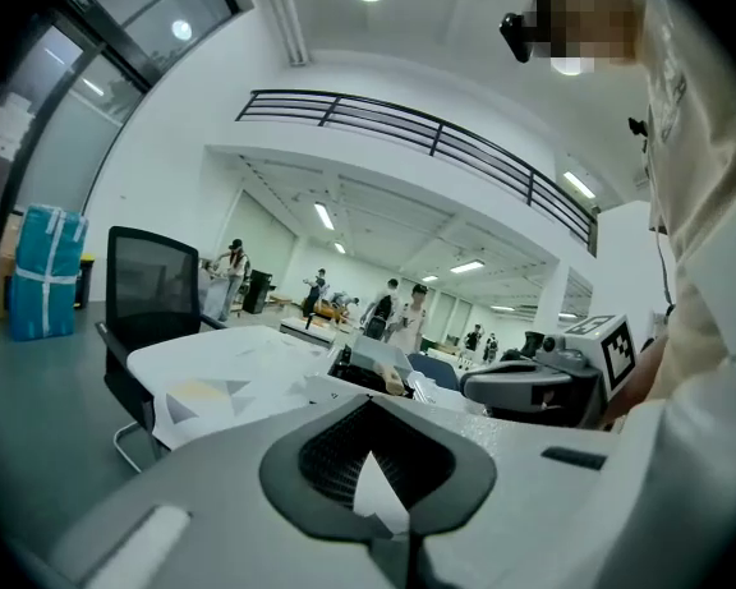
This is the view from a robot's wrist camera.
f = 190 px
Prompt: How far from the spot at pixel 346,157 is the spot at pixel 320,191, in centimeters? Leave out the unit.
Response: 166.0

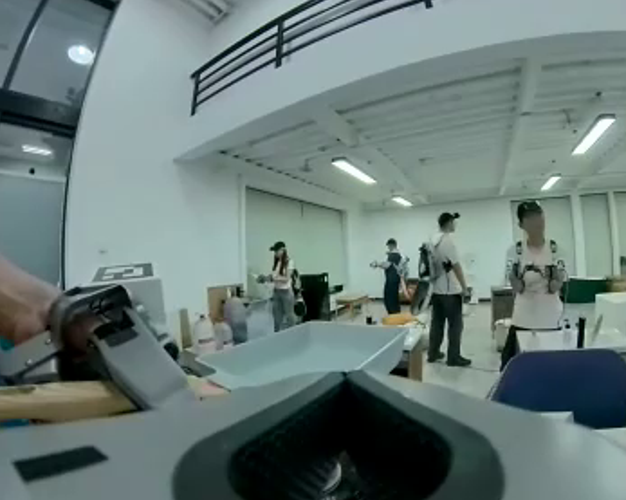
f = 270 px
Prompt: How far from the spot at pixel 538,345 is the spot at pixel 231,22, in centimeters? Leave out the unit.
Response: 503.8

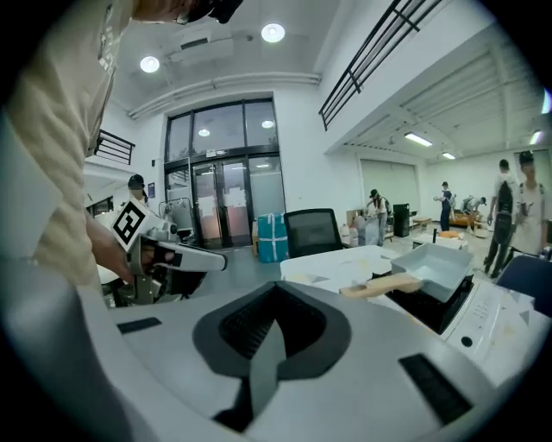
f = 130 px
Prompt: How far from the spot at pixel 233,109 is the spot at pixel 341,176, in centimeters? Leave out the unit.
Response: 390.1

